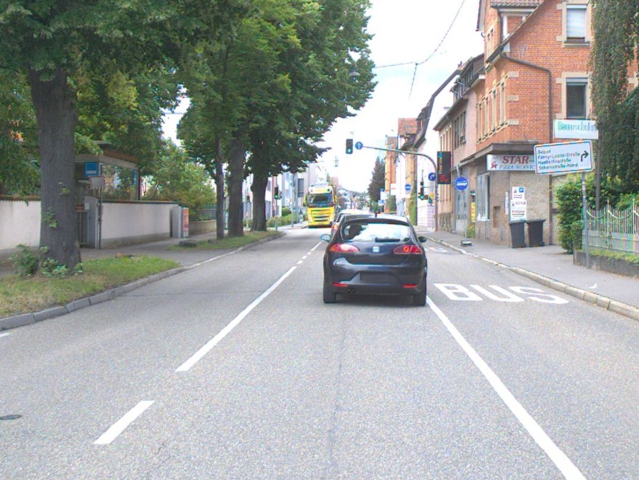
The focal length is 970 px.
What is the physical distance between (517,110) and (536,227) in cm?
465

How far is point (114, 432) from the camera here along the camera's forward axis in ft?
23.1

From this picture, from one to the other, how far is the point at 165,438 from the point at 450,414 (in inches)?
85.6

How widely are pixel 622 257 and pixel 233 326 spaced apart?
41.2 ft

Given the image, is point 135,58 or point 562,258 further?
point 562,258

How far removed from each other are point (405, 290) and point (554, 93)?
25874 mm

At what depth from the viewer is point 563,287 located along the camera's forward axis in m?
20.2

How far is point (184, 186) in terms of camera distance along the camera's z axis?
58404 millimetres

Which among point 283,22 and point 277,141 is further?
point 277,141

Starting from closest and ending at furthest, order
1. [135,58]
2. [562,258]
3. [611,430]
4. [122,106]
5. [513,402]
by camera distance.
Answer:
[611,430] → [513,402] → [135,58] → [562,258] → [122,106]

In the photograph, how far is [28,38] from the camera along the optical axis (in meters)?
16.8

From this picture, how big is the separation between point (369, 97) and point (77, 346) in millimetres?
49051

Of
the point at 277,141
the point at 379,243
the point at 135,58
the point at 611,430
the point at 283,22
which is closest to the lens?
the point at 611,430

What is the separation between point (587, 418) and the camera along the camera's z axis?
7301mm

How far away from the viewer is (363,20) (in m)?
57.6

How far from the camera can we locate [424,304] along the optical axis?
15704 mm

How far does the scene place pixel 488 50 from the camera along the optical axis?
4544 centimetres

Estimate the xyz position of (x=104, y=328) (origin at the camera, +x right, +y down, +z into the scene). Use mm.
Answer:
(-2991, 1161, 13759)

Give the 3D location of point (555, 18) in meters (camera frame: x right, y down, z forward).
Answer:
(9.63, -8.59, 38.92)

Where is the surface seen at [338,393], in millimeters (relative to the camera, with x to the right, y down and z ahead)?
(162, 1232, 8223)

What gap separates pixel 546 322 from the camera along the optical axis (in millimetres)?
13621

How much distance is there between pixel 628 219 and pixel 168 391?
69.2 feet

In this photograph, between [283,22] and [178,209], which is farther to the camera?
[178,209]
